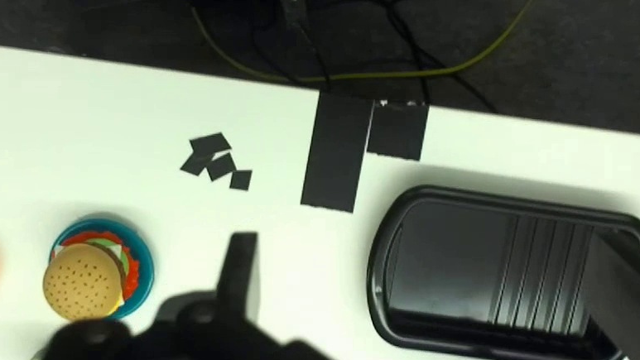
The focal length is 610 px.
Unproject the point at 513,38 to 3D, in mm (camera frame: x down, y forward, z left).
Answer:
(-327, 1413, -446)

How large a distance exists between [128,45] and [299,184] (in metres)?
0.932

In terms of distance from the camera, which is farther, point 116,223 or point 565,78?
point 565,78

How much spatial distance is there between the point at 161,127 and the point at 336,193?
172 mm

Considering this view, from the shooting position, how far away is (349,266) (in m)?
0.577

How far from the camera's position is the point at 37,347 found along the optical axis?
581 millimetres

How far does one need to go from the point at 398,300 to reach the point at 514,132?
0.189m

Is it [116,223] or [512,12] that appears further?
[512,12]

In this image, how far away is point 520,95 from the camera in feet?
4.717

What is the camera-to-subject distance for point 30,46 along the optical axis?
1.331m

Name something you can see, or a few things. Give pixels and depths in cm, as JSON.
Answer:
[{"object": "black ridged grill pan", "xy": [481, 264], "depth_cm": 56.7}, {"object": "toy burger", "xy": [85, 282], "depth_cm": 50.6}]

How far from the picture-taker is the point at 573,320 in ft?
1.899

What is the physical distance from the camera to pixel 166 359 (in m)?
0.111

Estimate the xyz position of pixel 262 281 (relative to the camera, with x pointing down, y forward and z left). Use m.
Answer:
(0.097, 0.578, 0.055)

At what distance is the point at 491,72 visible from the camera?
4.664 ft

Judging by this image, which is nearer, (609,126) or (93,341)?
(93,341)

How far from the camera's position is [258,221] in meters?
0.568

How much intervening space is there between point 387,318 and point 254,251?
1.433 ft
